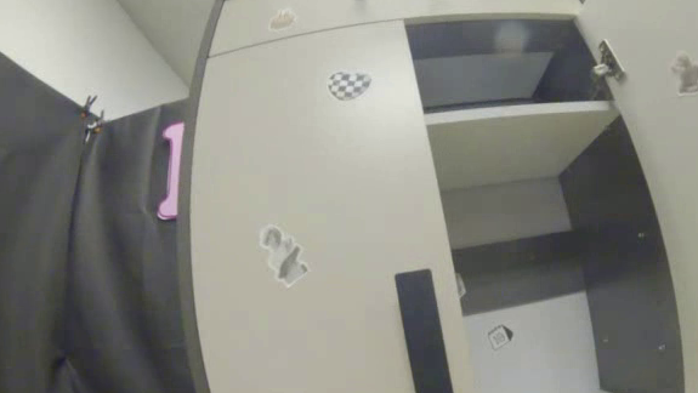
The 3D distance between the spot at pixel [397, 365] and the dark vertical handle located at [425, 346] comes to 1.7 in.
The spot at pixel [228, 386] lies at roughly 14.1 in from the camera.
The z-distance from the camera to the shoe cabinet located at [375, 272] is 14.5 in.
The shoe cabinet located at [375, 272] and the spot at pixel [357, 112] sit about 8.0 in from each other.
